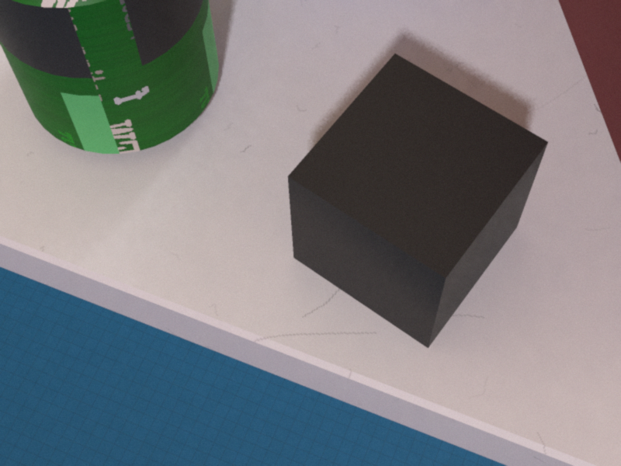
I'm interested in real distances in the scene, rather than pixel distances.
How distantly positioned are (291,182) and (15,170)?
0.391 ft

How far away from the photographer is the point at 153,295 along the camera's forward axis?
0.332m

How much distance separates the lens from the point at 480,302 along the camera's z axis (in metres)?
0.329

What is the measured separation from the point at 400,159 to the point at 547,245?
0.077m

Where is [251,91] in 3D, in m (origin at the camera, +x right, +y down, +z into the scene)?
(-0.022, -0.053, 0.369)

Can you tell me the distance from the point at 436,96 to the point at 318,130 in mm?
70

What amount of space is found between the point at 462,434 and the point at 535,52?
0.148 meters

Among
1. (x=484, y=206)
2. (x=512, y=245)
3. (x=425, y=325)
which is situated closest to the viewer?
(x=484, y=206)

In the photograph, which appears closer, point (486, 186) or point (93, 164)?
point (486, 186)

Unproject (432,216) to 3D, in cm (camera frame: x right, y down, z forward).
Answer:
(3.5, -0.5, 28.2)

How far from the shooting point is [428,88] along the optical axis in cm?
30.2

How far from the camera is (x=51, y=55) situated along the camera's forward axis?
30.1 centimetres

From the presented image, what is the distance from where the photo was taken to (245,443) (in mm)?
1271

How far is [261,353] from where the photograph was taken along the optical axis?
33.4 centimetres

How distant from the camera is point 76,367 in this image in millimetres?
1321

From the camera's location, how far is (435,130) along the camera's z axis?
0.967 ft

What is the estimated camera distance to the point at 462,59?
374 millimetres

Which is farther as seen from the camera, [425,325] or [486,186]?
[425,325]

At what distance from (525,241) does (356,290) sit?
62 mm

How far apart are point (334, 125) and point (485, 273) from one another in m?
0.078

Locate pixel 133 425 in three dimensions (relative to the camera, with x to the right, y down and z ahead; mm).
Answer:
(-229, 248, 1284)

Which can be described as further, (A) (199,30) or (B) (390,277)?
(A) (199,30)

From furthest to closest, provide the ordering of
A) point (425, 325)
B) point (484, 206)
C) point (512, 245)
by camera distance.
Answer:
point (512, 245)
point (425, 325)
point (484, 206)
